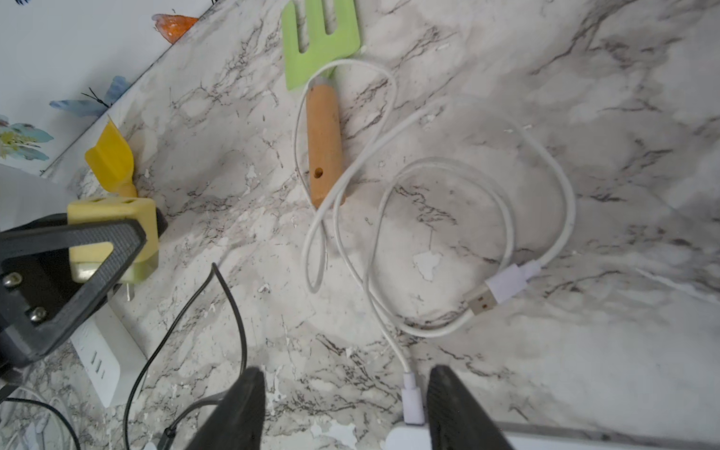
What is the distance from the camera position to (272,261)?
24.2 centimetres

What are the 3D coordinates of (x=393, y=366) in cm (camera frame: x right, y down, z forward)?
(1.8, 7.4, 18.8)

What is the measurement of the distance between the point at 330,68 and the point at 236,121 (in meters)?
0.110

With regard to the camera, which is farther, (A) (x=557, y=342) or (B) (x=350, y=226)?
(B) (x=350, y=226)

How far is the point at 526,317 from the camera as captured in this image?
0.525ft

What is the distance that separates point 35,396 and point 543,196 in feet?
2.099

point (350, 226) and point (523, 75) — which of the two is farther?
point (350, 226)

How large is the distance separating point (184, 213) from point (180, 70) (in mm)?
172

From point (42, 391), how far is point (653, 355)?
63.0 cm

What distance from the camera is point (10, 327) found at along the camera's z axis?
0.145 m

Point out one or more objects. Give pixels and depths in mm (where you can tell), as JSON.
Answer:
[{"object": "white cable", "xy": [569, 202]}, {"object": "white power strip", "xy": [101, 361], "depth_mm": 297}, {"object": "yellow charger block", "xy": [113, 209], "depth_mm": 156}]

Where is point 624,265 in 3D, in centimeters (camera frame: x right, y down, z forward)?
(11.2, 1.6, 14.5)

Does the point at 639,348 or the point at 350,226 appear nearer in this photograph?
the point at 639,348

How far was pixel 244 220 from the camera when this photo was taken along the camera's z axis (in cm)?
26.3

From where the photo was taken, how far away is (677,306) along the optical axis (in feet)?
0.448

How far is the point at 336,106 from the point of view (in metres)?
0.217

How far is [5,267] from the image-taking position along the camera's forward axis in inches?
5.57

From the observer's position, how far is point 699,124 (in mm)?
139
